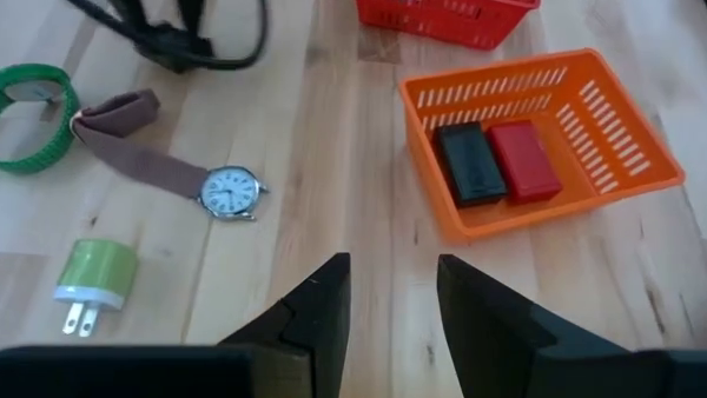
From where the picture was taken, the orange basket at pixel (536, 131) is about 12.0 inches away.
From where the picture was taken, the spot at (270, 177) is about 10.9 inches away.
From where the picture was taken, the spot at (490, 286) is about 3.2 inches away.
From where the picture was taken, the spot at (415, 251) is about 10.2 inches away.
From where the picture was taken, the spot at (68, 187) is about 10.4 inches away.
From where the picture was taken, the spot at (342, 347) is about 3.4 inches away.
